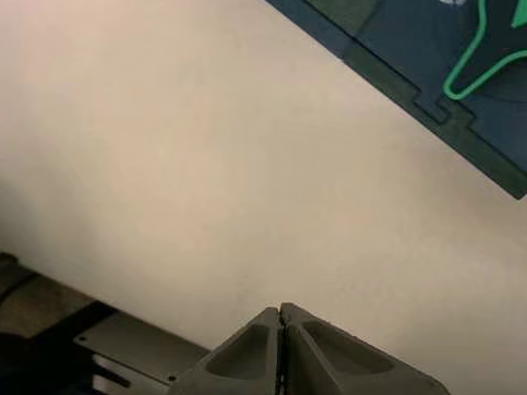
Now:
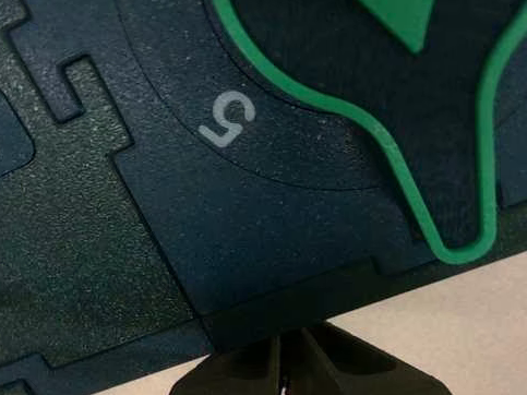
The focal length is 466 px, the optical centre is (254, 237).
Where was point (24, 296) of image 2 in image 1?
out of view
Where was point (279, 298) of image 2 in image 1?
moved
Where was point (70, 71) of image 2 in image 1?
out of view
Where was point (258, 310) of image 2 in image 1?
moved
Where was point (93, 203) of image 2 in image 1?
out of view
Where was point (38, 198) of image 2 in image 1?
out of view
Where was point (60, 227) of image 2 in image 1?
out of view
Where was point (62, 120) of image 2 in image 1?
out of view
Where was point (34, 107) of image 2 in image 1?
out of view
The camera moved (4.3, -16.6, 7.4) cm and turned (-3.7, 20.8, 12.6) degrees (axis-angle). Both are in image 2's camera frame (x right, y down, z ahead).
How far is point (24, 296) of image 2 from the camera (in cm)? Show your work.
In image 1: out of view, so can't triangulate
Depth by eye ≈ 9.8 cm
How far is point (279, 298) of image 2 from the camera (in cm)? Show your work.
In image 1: it moved, so can't triangulate
Depth by eye ≈ 9.7 cm
